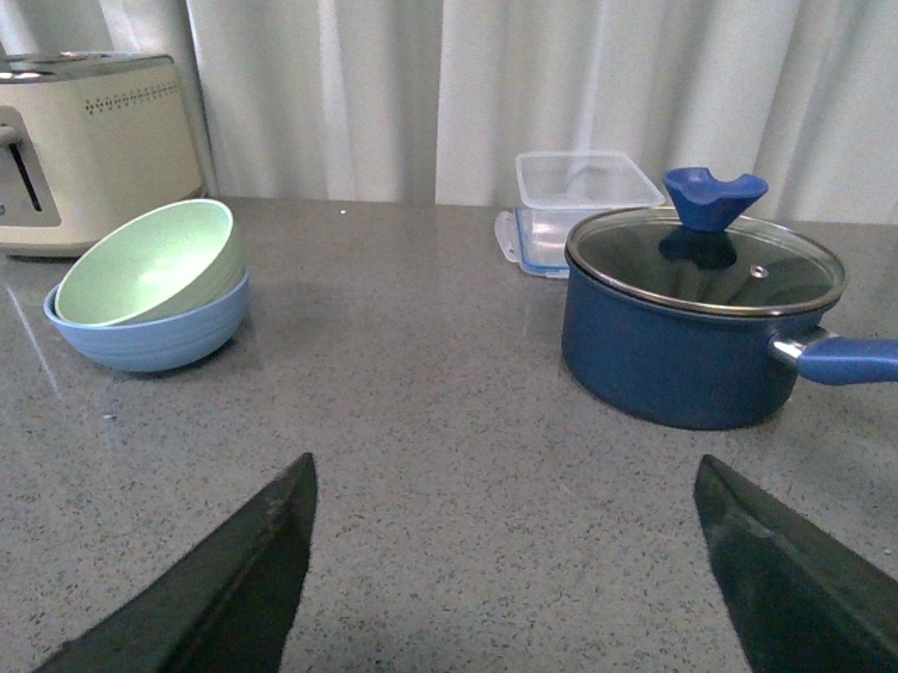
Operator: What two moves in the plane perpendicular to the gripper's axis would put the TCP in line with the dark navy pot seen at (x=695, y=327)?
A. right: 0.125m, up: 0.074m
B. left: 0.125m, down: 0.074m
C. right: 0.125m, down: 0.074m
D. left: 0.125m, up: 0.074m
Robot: C
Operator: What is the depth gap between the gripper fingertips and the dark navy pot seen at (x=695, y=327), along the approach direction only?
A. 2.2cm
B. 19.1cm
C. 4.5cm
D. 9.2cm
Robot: B
